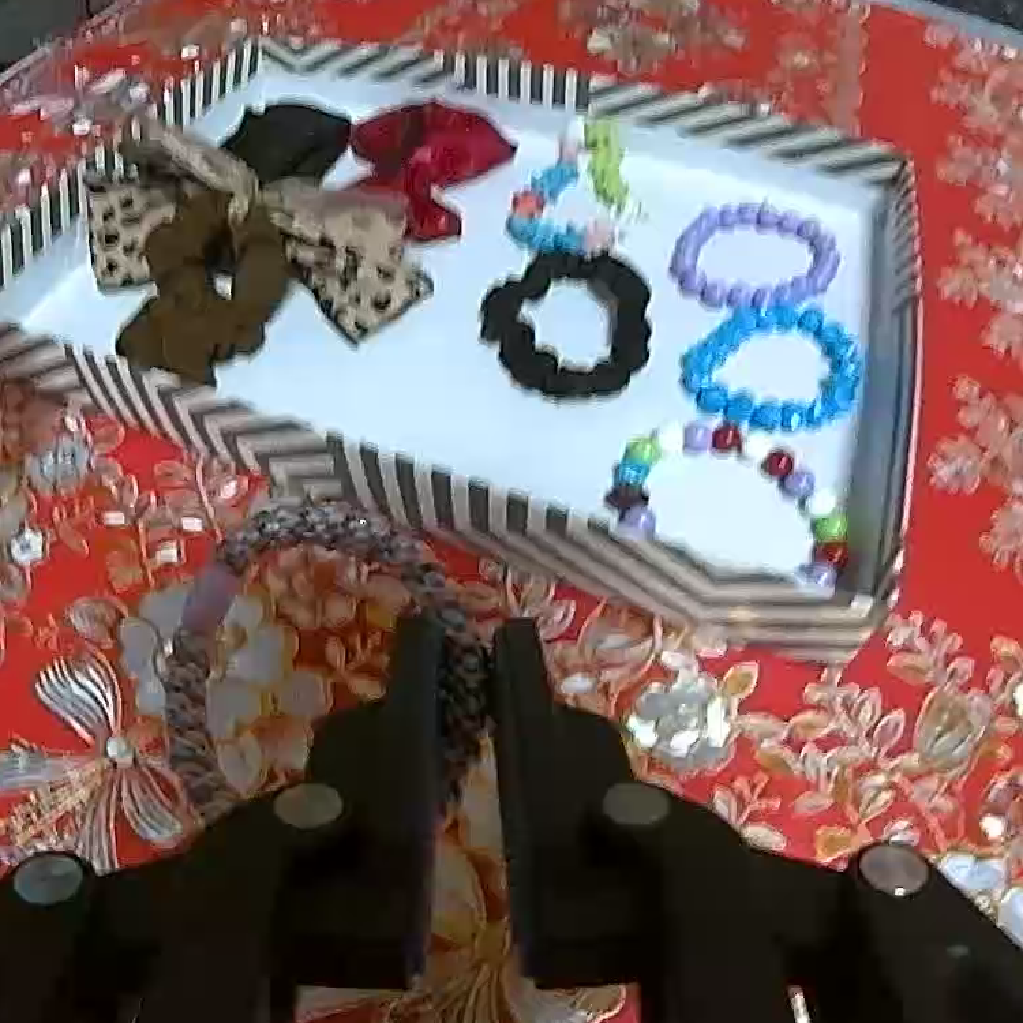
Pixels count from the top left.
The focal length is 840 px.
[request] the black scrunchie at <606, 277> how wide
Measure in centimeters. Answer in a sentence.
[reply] The width of the black scrunchie at <606, 277> is 5.7 cm.
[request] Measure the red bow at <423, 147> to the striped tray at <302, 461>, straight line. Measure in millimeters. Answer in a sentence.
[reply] The direct distance between the red bow at <423, 147> and the striped tray at <302, 461> works out to 174 mm.
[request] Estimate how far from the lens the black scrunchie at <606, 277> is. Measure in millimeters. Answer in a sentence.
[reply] The distance from the camera to the black scrunchie at <606, 277> is 290 mm.
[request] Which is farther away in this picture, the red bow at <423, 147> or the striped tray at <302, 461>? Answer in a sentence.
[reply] Of the red bow at <423, 147> and the striped tray at <302, 461>, the more distant from the viewpoint is the red bow.
